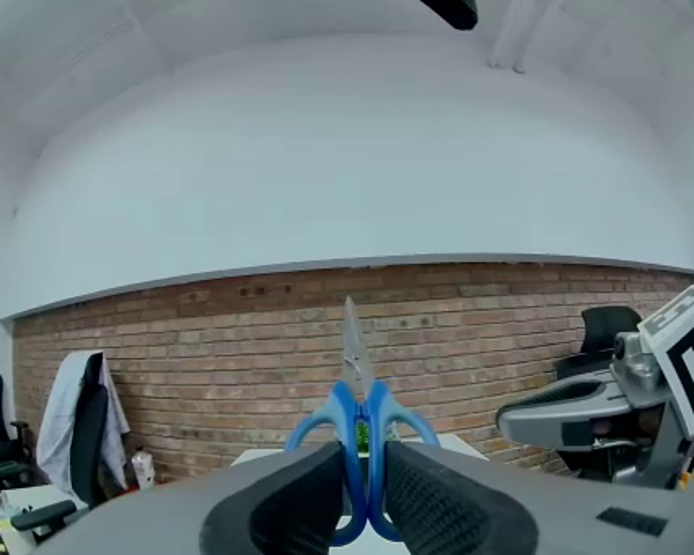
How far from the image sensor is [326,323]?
967 millimetres

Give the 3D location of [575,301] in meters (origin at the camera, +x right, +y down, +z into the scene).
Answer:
(1.140, 0.075, 0.943)

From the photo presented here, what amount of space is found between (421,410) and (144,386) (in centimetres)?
128.8

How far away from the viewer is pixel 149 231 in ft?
3.253

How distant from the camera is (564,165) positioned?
96.2 cm

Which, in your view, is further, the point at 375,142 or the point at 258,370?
the point at 375,142

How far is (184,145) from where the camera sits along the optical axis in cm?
112.6

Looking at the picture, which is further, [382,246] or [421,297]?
[421,297]

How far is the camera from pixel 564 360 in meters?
0.766

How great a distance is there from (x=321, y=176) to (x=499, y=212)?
0.736 meters

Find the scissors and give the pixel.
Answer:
[359,430]

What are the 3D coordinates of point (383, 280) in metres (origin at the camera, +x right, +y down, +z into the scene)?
(0.151, 0.012, 1.008)

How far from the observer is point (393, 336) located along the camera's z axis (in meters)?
0.937

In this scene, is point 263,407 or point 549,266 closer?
point 263,407

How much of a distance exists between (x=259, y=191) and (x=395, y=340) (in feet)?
2.696

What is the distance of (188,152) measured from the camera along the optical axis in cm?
110.8

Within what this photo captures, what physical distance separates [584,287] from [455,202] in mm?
854

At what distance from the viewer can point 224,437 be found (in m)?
0.845
